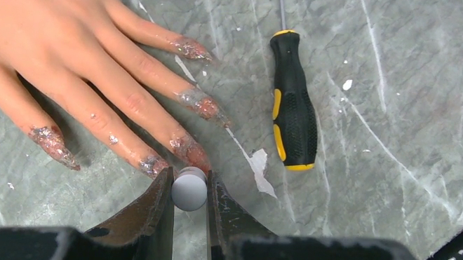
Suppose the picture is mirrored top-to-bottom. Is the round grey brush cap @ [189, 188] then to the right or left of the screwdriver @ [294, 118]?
Left
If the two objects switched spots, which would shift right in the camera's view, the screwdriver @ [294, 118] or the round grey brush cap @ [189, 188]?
The round grey brush cap
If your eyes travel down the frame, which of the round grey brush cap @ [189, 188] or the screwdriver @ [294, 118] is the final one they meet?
The round grey brush cap
